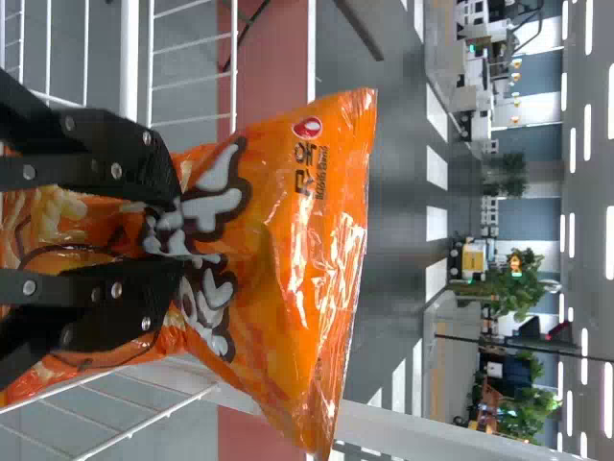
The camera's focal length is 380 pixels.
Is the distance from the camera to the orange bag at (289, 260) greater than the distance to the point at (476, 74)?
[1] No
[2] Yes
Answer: 1
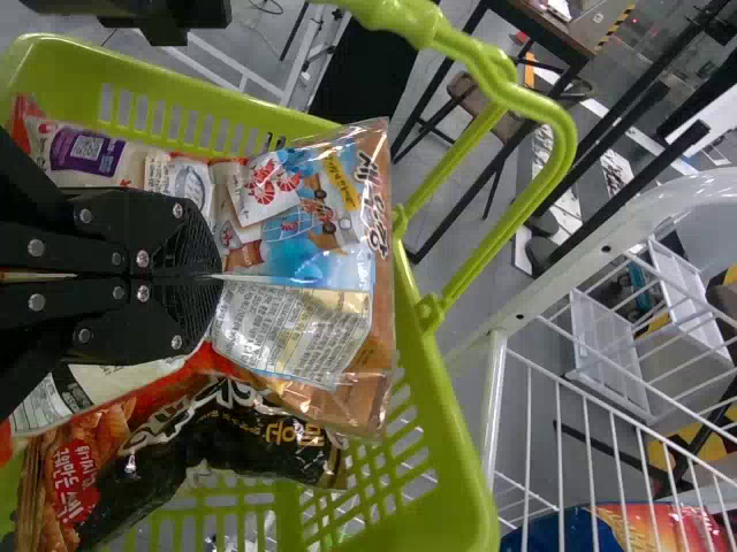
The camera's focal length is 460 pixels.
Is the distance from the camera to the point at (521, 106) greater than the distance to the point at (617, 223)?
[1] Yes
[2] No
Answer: 2
